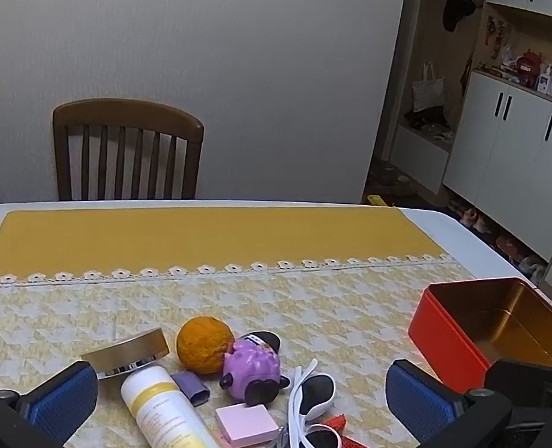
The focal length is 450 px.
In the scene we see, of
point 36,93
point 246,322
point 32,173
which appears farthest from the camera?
point 32,173

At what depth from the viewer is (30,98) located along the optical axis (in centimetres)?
110.6

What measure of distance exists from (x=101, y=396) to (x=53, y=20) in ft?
3.562

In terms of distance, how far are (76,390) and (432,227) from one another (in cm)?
76.3

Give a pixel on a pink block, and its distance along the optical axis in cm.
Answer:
[247, 425], 34.0 cm

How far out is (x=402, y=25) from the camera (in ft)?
9.865

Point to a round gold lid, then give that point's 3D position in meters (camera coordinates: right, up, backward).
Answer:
(126, 351), at (-0.116, -0.099, -0.328)

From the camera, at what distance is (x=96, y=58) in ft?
3.717

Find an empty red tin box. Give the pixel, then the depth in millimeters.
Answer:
[445,338], 438 millimeters

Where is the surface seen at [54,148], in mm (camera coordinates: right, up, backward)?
(-630, 228, -1173)

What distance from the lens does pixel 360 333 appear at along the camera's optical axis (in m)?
0.494

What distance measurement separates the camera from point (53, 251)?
530 millimetres

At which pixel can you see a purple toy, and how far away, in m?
(253, 368), 0.363 m

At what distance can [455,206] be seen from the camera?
288.5 centimetres

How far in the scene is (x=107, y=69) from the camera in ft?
3.806

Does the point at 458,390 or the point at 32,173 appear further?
the point at 32,173

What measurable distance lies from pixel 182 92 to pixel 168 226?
0.763 metres

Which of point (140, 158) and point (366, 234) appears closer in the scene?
point (366, 234)

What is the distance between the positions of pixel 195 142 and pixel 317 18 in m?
0.578

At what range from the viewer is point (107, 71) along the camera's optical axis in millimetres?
1162

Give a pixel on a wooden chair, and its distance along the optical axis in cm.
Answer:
(129, 116), 115.9 cm

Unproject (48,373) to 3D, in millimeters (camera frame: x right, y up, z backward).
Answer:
(-209, -136, -360)

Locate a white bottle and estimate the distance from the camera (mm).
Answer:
[174,425], 293 mm
